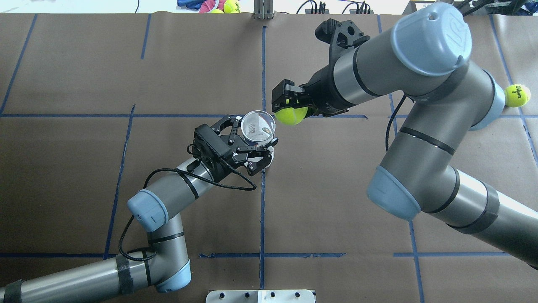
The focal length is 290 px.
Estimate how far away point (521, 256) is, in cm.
42.8
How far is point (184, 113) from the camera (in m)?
0.899
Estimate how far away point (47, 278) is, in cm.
52.5
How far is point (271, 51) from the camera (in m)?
0.981
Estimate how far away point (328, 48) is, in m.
0.987
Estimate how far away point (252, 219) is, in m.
0.788
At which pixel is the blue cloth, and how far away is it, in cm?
(196, 4), 117.1 cm
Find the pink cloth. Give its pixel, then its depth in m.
(207, 6), 1.163 m
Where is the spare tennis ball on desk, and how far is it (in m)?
(230, 6), 1.114 m
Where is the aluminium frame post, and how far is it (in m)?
(263, 9), 0.992 m
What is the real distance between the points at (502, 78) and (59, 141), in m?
1.388
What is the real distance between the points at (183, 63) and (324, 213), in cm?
65.0
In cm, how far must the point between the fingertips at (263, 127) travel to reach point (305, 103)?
19.8
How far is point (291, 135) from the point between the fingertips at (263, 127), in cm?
20.9
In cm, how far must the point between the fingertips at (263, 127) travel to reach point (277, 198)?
22.6
